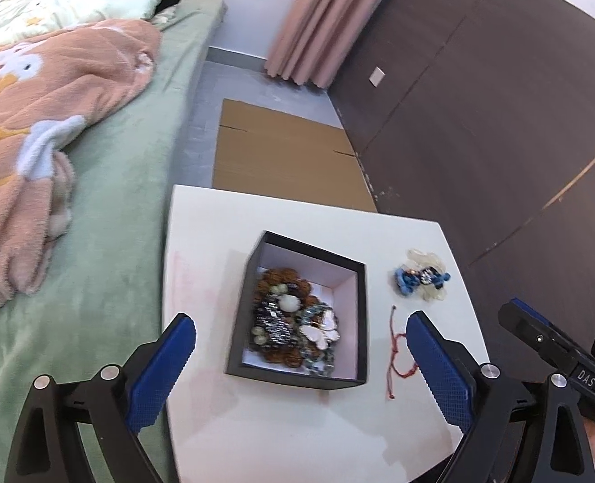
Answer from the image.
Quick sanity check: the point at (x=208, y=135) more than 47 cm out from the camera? yes
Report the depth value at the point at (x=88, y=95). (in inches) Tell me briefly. The point at (x=88, y=95) appears at a camera distance of 10.2 in.
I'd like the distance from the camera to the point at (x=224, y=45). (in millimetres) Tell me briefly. The point at (x=224, y=45) is at a depth of 1309 mm.
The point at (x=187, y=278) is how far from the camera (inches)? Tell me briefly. The distance from the camera to the point at (x=187, y=278) is 9.5 in.
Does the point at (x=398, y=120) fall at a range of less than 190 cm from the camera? yes
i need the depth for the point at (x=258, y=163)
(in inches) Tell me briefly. The point at (x=258, y=163) sits 40.5 in from the camera.
